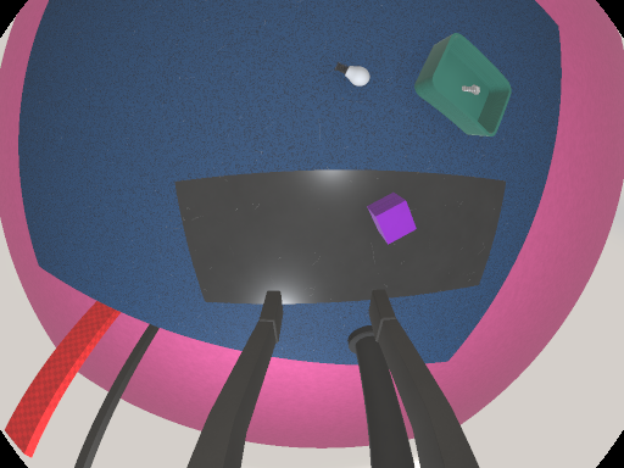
What translation, sideways and vertical only, points the jaws at the bin at (458, 76)? Tell me briefly.

9.5 inches right and 9.3 inches up, then it's aligned.

Ignoring left-right and up-down, how far ahead of the fingers along the gripper's axis is the cube at (391, 217)? Tell me briefly.

7.6 inches ahead.

What is the distance that the fingertips are from the bulb at (354, 73)? Tell me briefly.

Roughly 11.7 inches.

Please estimate how far the point at (302, 117) lies ahead of the gripper tips along its pointing axis. Tell me briefly.

Looks like 9.5 inches.

Give me the range from the camera to the bolt at (472, 89). Tell me briefly.

Somewhere near 10.6 inches.

